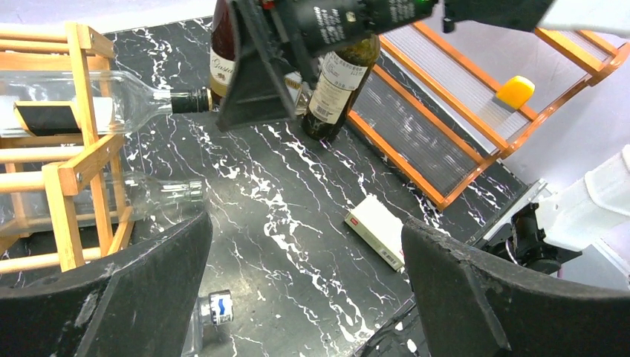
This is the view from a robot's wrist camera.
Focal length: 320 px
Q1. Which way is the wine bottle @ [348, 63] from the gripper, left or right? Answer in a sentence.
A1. Horizontally, the wine bottle @ [348, 63] is offset from the gripper to the right.

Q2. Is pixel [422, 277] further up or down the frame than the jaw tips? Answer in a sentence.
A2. In the frame, pixel [422, 277] appears further down.

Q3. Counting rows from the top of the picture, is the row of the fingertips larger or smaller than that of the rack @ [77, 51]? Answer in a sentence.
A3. The row number is larger for the fingertips.

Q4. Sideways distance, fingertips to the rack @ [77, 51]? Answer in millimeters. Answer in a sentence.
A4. The arm's lateral step to align the jaws with the rack @ [77, 51] is 204 mm left.

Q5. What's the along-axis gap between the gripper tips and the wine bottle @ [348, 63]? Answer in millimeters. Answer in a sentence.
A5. To be level with the wine bottle @ [348, 63], the gripper must still advance 346 mm.

